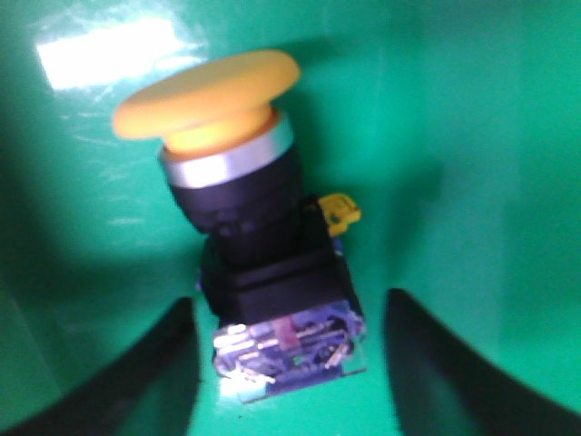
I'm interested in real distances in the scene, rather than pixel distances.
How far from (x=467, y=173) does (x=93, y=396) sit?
10.5cm

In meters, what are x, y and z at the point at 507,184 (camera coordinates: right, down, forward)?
(0.062, -0.006, 0.127)

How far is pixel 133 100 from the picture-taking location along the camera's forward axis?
85mm

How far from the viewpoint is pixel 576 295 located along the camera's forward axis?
144 millimetres

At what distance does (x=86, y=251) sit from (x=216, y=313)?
0.154ft

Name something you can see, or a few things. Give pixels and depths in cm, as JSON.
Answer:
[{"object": "green belt", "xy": [473, 135], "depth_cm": 12.1}, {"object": "button", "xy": [246, 219], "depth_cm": 9.3}]

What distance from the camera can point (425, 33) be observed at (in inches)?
4.35

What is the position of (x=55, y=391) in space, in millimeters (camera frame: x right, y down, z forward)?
(-72, 57, 140)

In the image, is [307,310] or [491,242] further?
[491,242]

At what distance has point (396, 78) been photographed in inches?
4.49

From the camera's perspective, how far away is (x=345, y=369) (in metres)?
0.111

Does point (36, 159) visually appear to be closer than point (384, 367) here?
Yes

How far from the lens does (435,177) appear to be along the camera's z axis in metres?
0.125

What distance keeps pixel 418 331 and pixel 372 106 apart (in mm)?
56

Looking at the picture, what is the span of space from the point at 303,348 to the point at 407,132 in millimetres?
62

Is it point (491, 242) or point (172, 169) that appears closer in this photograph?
point (172, 169)

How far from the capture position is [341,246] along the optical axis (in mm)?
129

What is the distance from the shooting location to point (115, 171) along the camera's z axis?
11.9 cm
